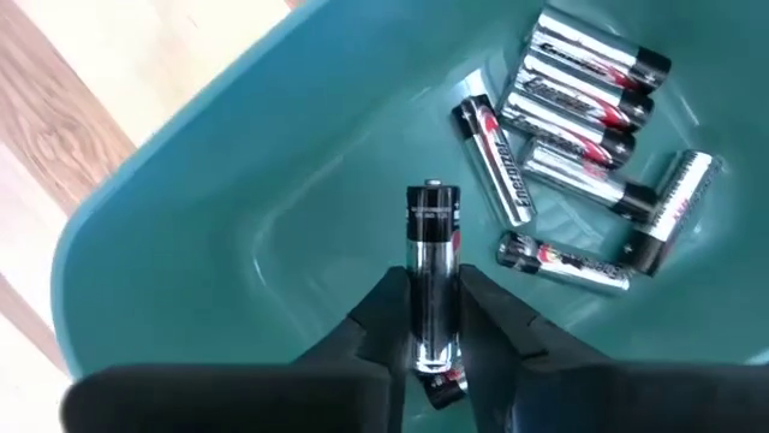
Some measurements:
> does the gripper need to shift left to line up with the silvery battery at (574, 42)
nope
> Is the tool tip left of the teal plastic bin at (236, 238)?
nope
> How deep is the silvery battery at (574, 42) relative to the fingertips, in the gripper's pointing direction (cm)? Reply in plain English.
The approach depth from the fingertips to the silvery battery at (574, 42) is about 5.6cm.
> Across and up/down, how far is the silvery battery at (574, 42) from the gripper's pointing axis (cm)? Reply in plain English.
The sideways and vertical offset from the gripper's axis to the silvery battery at (574, 42) is 5.6cm to the right and 6.6cm up.
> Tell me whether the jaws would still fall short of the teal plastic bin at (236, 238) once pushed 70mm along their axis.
nope
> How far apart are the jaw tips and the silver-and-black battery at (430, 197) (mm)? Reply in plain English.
The distance separating the silver-and-black battery at (430, 197) from the fingertips is 29mm.
